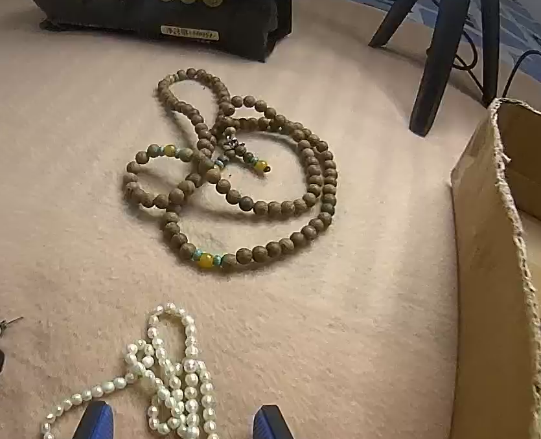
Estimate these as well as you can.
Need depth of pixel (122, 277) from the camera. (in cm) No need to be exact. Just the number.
15
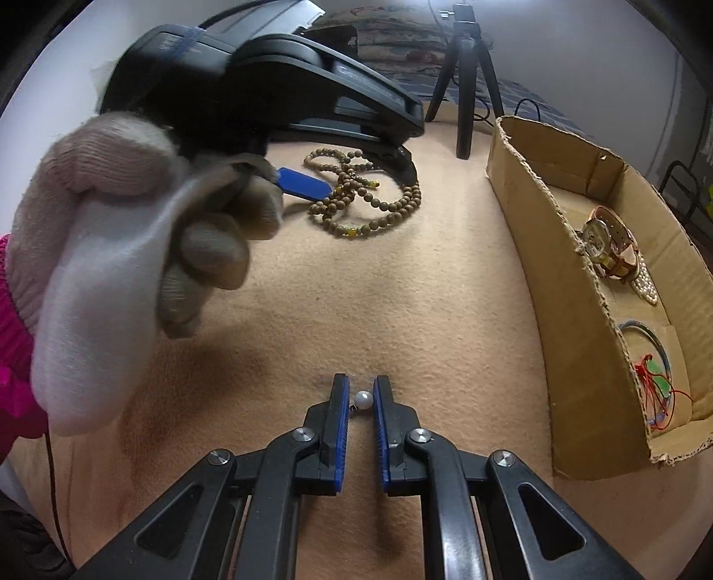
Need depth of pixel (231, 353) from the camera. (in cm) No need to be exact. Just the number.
13
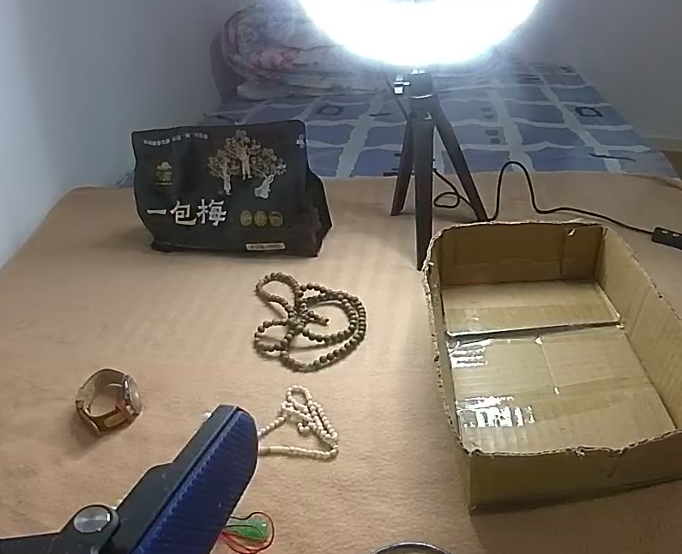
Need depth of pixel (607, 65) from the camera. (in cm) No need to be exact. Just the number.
152
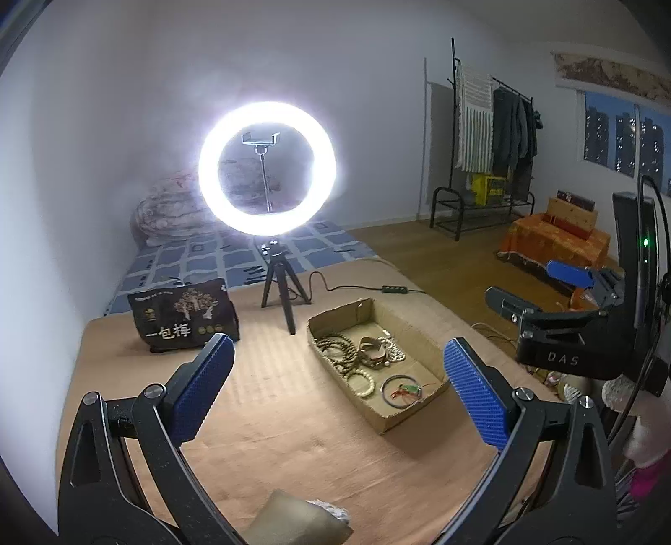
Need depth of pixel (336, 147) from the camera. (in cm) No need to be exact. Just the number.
173
